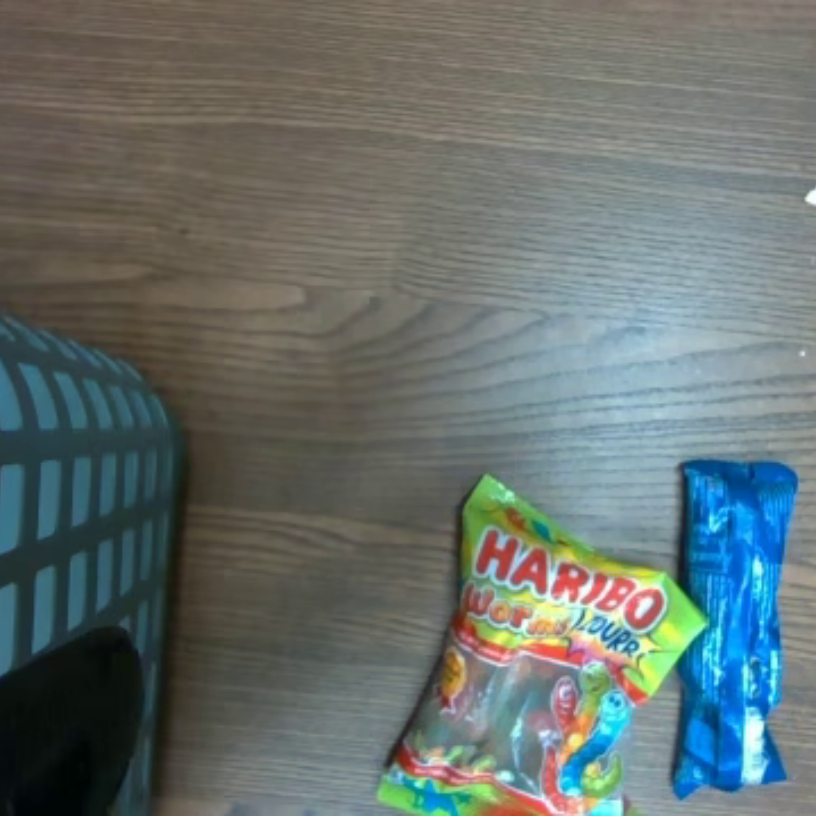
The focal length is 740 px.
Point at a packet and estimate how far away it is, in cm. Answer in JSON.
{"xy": [576, 624], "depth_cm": 37.4}
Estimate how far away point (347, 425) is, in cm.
40.5
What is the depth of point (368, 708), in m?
0.406
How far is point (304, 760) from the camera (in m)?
0.404
